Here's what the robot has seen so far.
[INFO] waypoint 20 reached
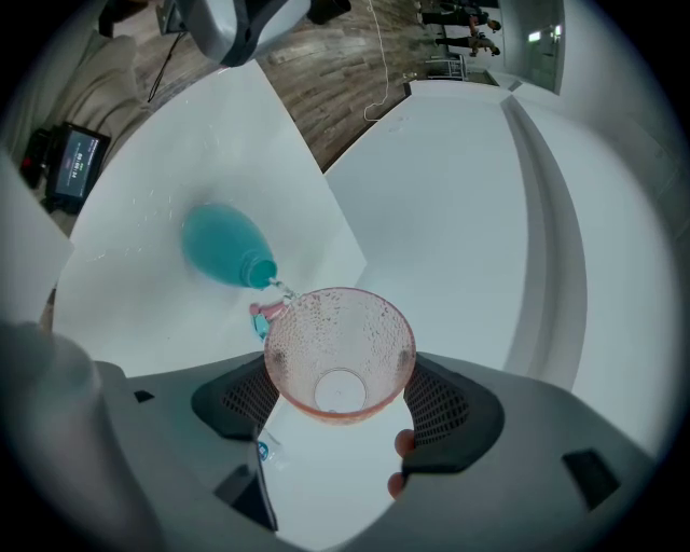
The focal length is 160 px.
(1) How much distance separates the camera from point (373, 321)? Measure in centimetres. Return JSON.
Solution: {"estimate_cm": 10}
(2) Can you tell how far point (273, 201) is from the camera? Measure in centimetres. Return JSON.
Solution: {"estimate_cm": 23}
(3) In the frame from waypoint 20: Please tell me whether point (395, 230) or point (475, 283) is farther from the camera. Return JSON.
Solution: {"estimate": "point (395, 230)"}
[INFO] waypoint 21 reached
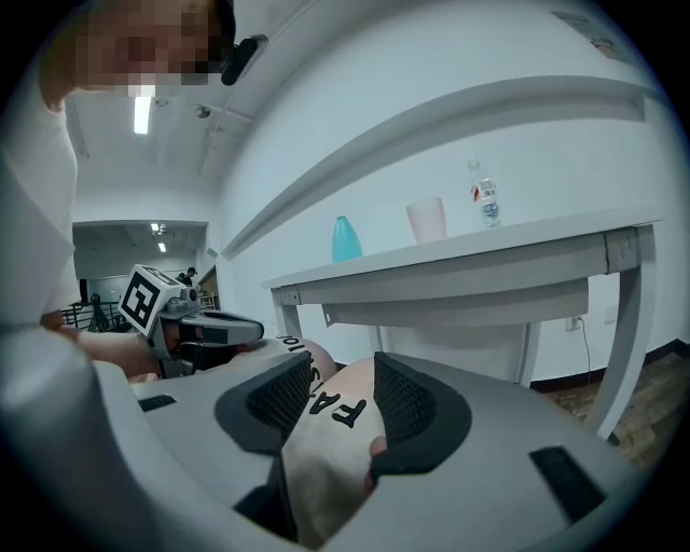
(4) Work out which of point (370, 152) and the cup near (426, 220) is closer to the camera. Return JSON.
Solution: {"estimate": "cup near (426, 220)"}
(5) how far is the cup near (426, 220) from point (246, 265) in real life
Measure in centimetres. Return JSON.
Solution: {"estimate_cm": 247}
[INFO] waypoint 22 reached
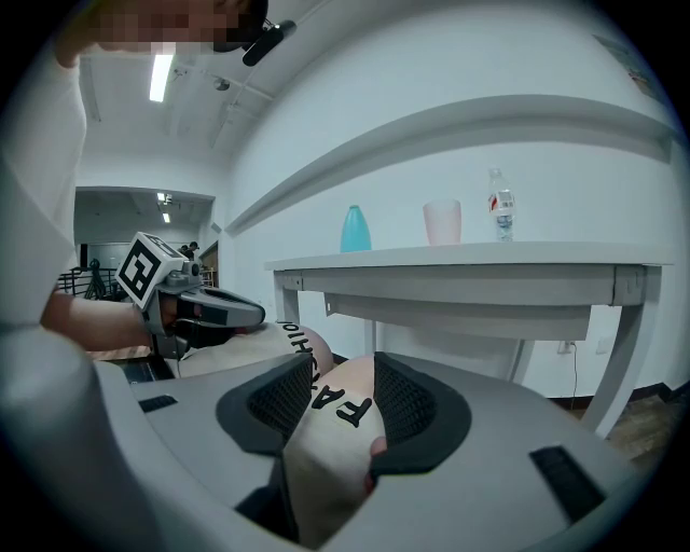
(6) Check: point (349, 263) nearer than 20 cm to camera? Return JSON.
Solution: {"estimate": false}
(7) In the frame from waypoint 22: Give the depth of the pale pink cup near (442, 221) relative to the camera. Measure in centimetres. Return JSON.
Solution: {"estimate_cm": 27}
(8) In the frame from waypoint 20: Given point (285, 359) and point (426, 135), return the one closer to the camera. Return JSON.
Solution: {"estimate": "point (285, 359)"}
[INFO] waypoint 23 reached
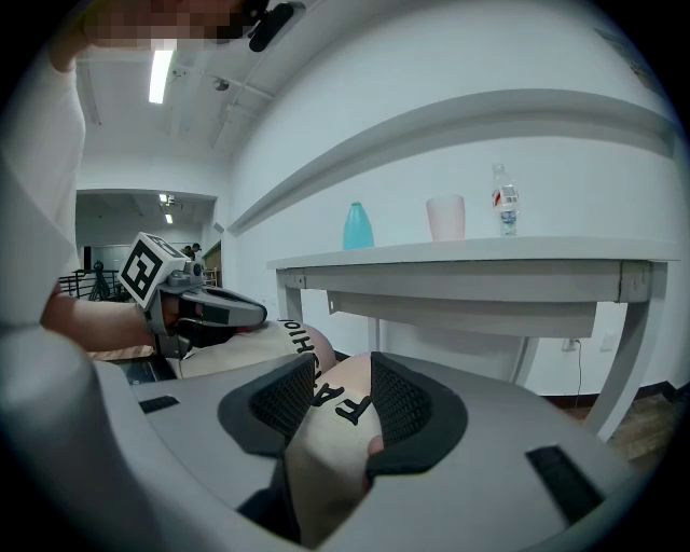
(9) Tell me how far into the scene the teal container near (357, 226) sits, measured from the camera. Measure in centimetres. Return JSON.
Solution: {"estimate_cm": 39}
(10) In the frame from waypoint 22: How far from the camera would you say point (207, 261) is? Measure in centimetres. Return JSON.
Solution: {"estimate_cm": 392}
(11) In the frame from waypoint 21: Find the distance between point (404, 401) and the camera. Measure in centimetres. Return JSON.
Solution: {"estimate_cm": 6}
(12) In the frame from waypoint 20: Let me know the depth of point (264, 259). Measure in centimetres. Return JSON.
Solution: {"estimate_cm": 11}
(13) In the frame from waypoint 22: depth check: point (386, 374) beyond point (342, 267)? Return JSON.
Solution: {"estimate": false}
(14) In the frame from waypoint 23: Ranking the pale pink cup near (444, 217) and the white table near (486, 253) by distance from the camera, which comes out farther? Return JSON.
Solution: {"estimate": "pale pink cup"}
